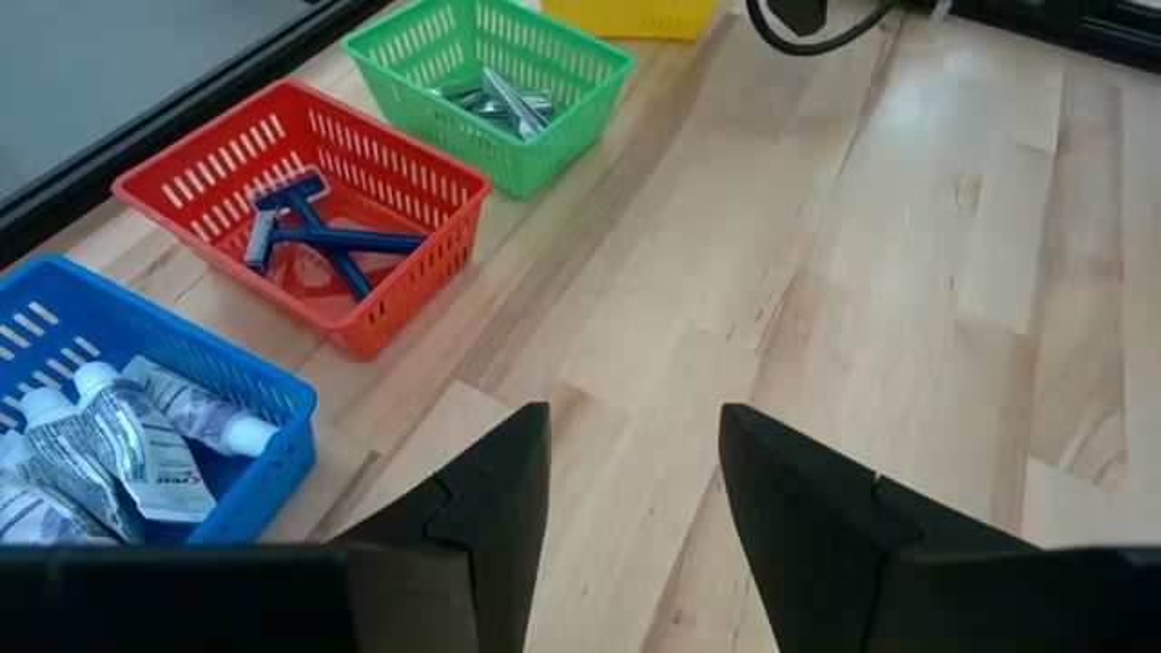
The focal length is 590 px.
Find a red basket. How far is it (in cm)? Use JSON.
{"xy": [405, 191], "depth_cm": 33.6}
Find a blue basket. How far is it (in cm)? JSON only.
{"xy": [75, 320], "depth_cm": 27.3}
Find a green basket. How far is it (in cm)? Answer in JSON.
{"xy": [429, 46], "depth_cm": 40.6}
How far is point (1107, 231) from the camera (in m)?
0.387
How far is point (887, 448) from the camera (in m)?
0.292
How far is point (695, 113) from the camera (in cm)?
43.0
